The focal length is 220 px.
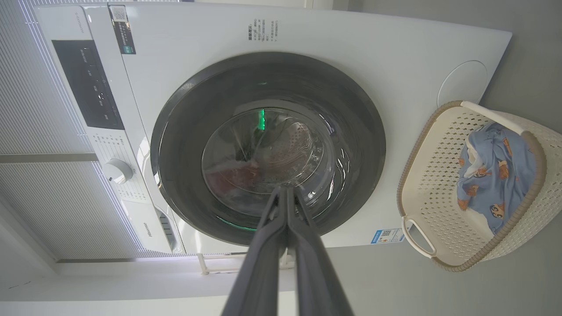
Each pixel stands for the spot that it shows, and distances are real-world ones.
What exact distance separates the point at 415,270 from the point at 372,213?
28.5 cm

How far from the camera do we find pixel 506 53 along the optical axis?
15.99 inches

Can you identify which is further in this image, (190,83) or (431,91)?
(431,91)

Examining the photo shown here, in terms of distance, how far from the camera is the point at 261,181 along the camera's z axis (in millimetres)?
555

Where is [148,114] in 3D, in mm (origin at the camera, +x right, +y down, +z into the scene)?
(-244, -112, 404)

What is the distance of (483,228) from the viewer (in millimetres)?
466

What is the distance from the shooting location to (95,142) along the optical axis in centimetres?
43.3

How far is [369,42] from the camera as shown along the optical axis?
36.6 cm

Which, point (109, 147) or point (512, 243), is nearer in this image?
point (512, 243)

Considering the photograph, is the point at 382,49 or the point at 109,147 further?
the point at 109,147

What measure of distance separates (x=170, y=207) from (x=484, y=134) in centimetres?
67.5

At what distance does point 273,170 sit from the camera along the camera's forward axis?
54.3 centimetres

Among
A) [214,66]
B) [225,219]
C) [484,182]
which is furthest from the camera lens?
[225,219]

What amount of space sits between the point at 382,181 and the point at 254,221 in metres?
0.340

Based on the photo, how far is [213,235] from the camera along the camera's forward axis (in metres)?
0.559

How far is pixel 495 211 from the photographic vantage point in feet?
1.297

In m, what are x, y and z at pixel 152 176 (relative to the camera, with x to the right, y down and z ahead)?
(-0.282, 0.005, 0.483)

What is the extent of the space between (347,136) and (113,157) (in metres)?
0.489

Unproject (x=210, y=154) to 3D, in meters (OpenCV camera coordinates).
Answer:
(-0.147, -0.041, 0.464)

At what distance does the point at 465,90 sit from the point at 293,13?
0.376 m

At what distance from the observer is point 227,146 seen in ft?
1.538

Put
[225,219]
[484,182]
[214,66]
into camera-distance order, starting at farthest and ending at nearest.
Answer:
[225,219] → [484,182] → [214,66]

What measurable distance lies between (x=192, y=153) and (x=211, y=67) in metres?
0.175
